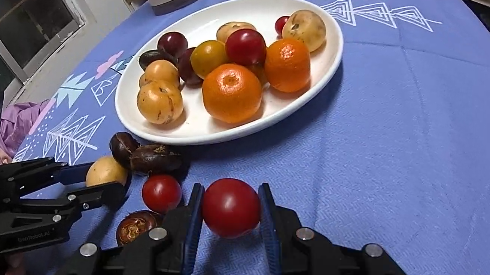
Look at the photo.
If the image is read out row by row starting from the top, is the red cherry tomato at (230, 202) reached before the dark fruit at (245, 45)? Return JSON.
=> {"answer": "no"}
Switching sharp focus from the red cherry tomato at (230, 202) to the dark fruit at (245, 45), should the focus distance move farther or nearer? Return JSON.
=> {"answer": "farther"}
Applying a synthetic depth-of-field filter focused right near the lens, which would lose more detail, the dark fruit at (245, 45) or the red cherry tomato at (230, 202)? Return JSON.
=> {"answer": "the dark fruit"}
